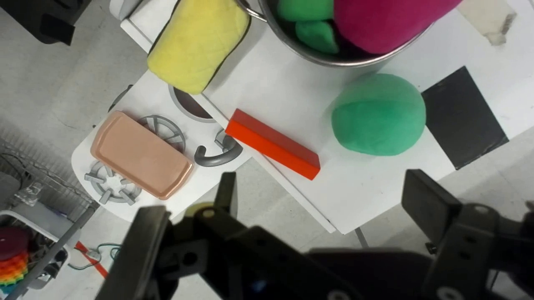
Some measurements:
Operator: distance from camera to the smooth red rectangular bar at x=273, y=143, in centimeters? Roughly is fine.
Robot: 26 cm
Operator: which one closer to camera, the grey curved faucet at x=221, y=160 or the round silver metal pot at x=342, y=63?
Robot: the round silver metal pot
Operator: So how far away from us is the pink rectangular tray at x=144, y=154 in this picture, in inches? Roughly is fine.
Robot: 28 in
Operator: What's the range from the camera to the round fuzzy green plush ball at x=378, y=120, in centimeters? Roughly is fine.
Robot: 22 cm
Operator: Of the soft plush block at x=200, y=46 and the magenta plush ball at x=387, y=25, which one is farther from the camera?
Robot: the soft plush block
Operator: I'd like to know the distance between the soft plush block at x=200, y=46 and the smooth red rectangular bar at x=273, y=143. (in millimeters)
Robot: 98 mm
